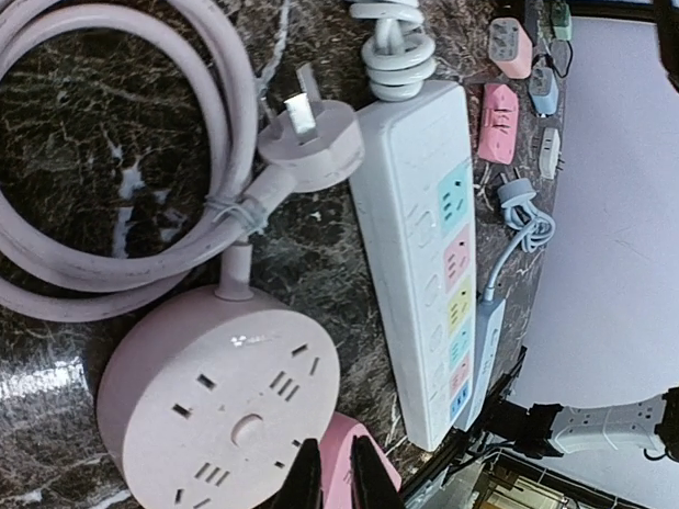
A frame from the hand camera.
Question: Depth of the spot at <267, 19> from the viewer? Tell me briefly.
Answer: From where the picture was taken, the spot at <267, 19> is about 4.8 in away.

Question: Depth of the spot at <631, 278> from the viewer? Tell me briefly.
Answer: From where the picture was taken, the spot at <631, 278> is about 22.6 in away.

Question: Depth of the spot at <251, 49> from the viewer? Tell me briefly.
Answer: From where the picture was taken, the spot at <251, 49> is about 4.8 in away.

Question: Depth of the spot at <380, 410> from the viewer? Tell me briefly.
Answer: From where the picture was taken, the spot at <380, 410> is about 10.5 in away.

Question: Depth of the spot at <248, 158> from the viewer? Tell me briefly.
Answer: From where the picture was taken, the spot at <248, 158> is about 4.5 in away.

